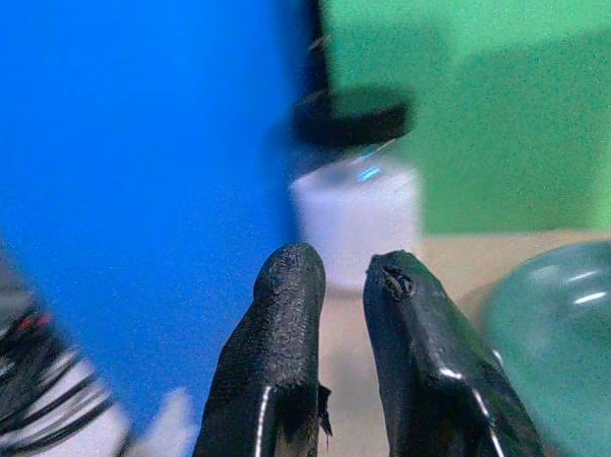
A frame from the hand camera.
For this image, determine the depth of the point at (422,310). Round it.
Around 7 cm.
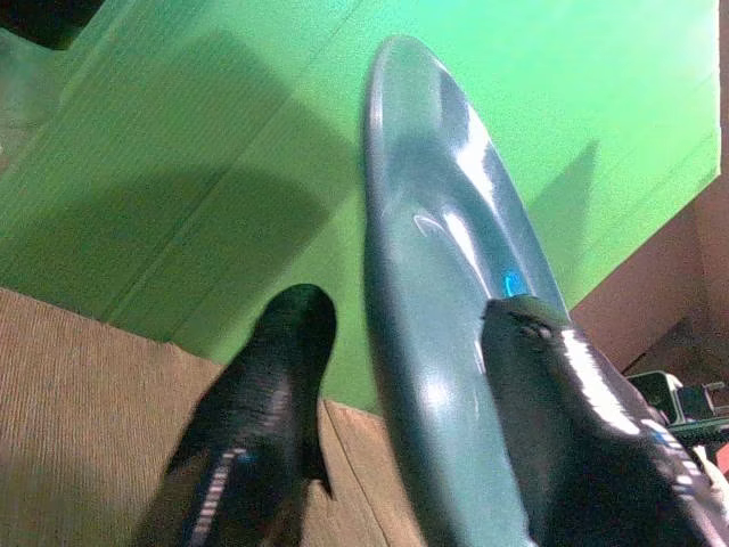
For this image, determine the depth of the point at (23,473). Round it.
Around 19 cm.
